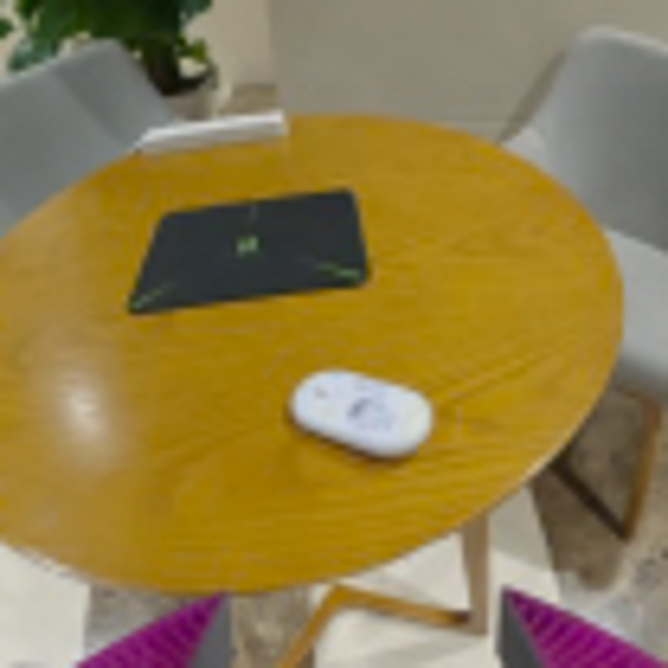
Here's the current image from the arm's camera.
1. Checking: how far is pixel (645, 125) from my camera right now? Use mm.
Looks like 1085 mm.
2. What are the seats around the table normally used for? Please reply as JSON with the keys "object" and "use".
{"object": "chair", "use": "sitting"}
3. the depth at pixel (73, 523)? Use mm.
It's roughly 379 mm from the lens.
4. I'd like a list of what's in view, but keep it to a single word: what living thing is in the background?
Plant
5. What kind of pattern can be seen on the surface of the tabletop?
The tabletop has a wood grain pattern.
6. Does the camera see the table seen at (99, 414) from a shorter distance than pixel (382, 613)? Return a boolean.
True
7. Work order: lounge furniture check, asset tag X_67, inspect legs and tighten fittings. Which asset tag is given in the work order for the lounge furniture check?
The asset tag given is X_67.
